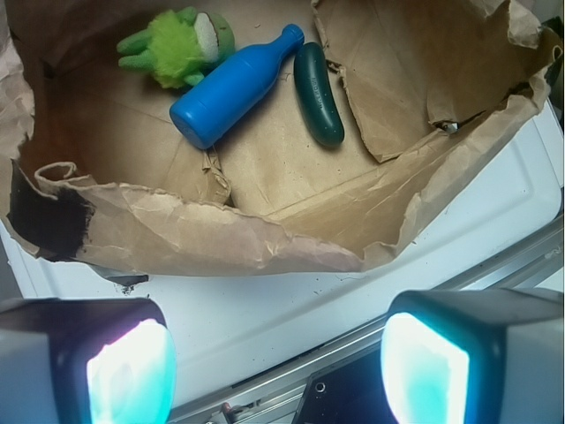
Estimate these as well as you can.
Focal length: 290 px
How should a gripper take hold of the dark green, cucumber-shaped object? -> The gripper should close gently across its narrow width near the middle, so that it remains balanced when lifted.
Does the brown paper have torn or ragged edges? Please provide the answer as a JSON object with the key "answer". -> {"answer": "yes"}
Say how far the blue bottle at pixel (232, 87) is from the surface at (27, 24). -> 12.7cm
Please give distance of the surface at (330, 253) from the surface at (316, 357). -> 15.4cm
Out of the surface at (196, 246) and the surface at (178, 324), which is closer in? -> the surface at (196, 246)
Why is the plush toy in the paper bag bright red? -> The plush toy is not red; it is green with a white patch.
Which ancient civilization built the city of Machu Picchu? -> Machu Picchu was built by the Inca civilization in the fifteenth century.
